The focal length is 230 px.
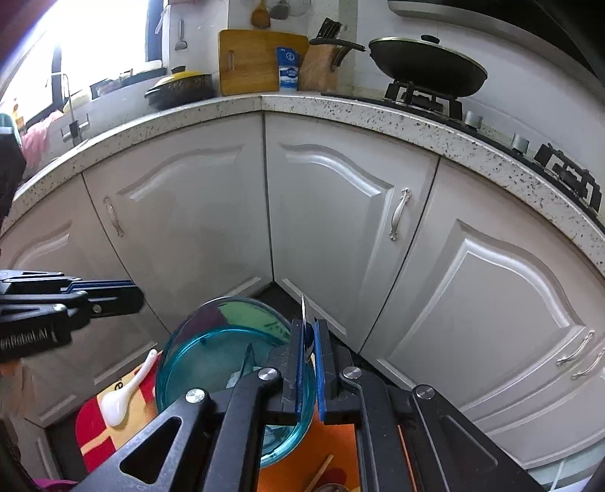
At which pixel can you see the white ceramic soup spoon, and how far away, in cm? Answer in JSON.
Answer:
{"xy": [126, 390], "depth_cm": 21.8}

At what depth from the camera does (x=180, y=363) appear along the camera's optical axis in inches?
6.30

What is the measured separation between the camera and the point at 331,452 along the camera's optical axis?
197mm

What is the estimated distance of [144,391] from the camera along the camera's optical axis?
0.737 ft

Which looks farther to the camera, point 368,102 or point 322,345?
point 368,102

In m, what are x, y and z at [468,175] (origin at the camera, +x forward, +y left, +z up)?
(0.256, -0.237, 0.135)

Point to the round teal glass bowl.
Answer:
(182,363)

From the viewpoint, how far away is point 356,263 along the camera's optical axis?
21.31 inches

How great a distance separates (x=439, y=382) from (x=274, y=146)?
0.763 meters

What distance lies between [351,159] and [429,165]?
0.156 m

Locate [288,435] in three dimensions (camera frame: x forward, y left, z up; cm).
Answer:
(12.5, 1.1, -11.0)

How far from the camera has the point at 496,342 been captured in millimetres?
324

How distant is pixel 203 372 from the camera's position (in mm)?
169

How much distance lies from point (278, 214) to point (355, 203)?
0.991 feet

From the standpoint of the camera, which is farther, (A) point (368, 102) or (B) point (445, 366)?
(B) point (445, 366)

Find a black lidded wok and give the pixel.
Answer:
(427, 68)

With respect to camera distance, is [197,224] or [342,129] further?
[197,224]

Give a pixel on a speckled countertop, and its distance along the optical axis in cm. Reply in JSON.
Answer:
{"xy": [340, 104], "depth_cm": 32.7}

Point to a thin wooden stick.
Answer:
(320, 473)

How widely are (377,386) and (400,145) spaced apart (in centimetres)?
36.4

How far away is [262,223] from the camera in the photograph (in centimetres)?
74.6

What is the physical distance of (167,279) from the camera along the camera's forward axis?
1.924ft
